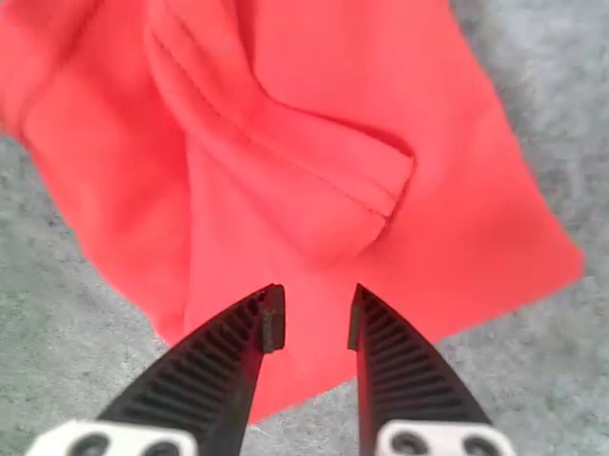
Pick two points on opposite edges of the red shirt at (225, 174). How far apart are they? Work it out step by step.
Real size ≈ 16.4 cm
Endpoints: (82, 251), (468, 45)
Apparent size = sqrt((468 - 82)^2 + (251 - 45)^2) = 438 px
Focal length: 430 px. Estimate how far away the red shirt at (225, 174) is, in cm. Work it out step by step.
Depth = focal length * real size / apparent size = 430 * 16.4 / 438 = 16.1 cm
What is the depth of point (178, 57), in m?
0.14
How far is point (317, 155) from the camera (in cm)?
15.5
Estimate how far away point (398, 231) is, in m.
0.17
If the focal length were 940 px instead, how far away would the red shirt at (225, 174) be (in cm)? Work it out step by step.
Depth = focal length * real size / apparent size = 940 * 16.4 / 438 = 35.2 cm
